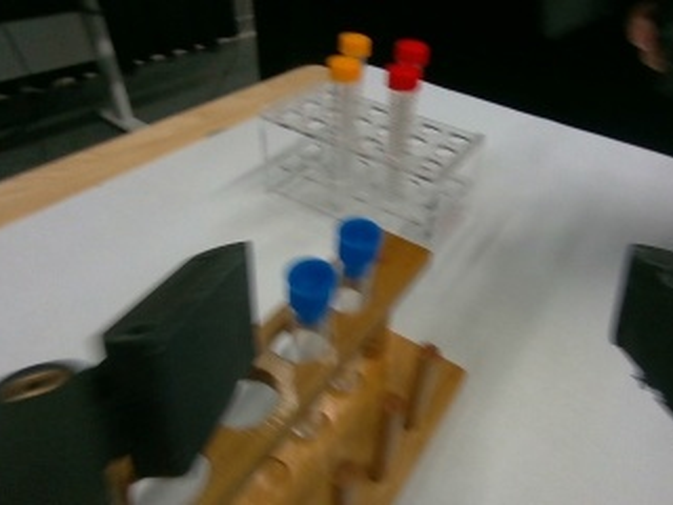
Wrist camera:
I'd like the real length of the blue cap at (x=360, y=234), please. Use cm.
It comes to about 2.2 centimeters.
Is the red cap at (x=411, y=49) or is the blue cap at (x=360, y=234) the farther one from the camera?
The red cap lies farther out.
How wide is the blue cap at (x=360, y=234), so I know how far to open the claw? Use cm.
I'd say 1.4 centimeters.
